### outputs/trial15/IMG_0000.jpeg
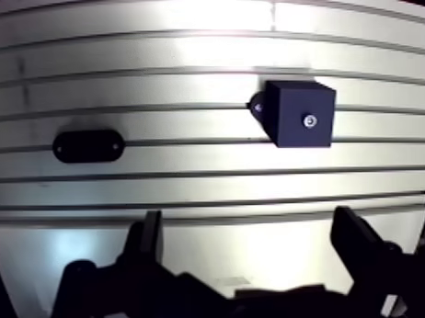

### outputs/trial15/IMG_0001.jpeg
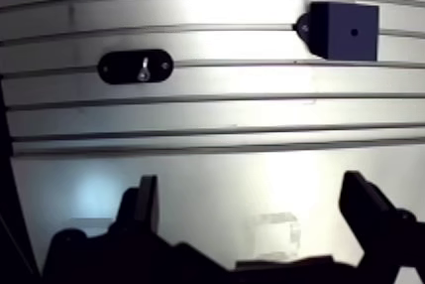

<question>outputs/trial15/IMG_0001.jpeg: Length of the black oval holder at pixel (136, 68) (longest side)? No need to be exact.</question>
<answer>It's about 10 centimeters long.</answer>
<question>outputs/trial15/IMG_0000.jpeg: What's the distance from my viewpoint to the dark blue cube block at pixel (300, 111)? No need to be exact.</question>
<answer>Close to 41 centimeters.</answer>
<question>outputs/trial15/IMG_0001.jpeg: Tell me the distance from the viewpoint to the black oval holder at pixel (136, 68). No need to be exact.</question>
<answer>That's 51 centimeters.</answer>
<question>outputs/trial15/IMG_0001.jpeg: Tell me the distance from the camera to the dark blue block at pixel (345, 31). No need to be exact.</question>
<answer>Approximately 44 centimeters.</answer>
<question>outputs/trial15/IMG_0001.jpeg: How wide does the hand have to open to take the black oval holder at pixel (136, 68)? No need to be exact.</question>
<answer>My estimate is 5 centimeters.</answer>
